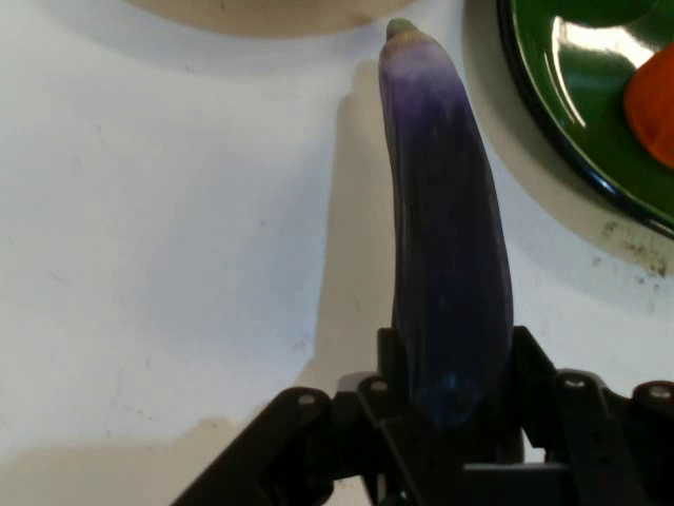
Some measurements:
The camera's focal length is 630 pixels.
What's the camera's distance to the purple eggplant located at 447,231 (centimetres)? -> ~16.8 centimeters
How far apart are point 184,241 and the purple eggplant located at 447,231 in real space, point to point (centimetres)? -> ~13.9 centimeters
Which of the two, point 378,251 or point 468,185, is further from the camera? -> point 378,251
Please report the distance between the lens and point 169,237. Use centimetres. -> ~27.0 centimeters
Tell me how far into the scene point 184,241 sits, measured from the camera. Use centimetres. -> ~27.0 centimeters
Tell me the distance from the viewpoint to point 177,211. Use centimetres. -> ~27.3 centimeters
